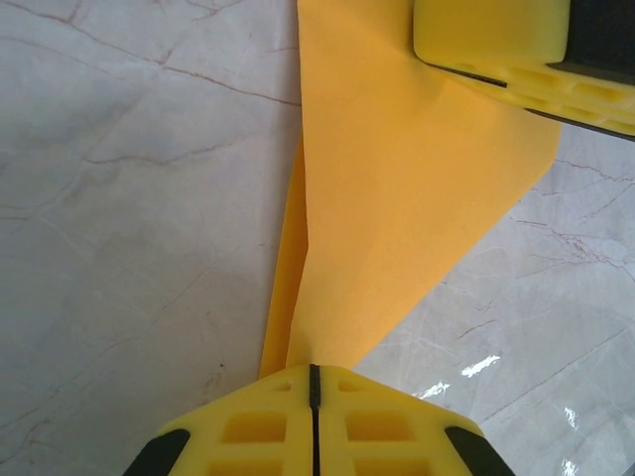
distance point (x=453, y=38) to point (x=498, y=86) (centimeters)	2.0
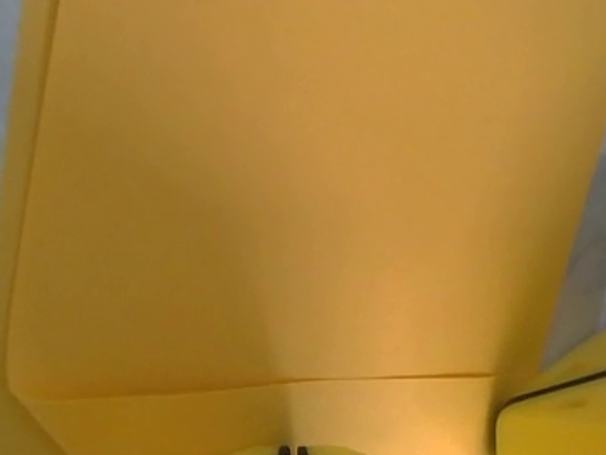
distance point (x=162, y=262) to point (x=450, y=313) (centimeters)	5.1
